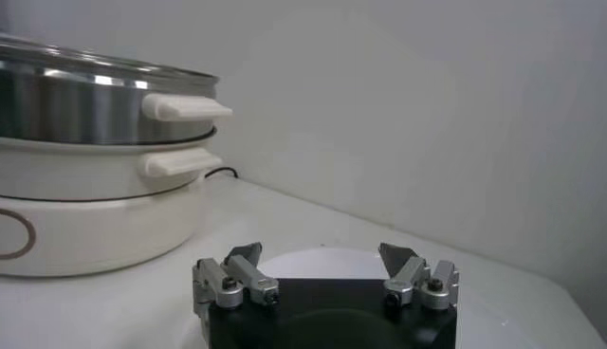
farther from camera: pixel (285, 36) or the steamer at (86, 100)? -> pixel (285, 36)
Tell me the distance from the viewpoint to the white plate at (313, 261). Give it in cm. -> 39.5
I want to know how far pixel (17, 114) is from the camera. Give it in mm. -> 257
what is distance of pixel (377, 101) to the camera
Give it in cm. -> 56.5
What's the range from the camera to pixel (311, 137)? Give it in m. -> 0.628
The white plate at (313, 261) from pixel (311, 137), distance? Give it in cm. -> 29.8
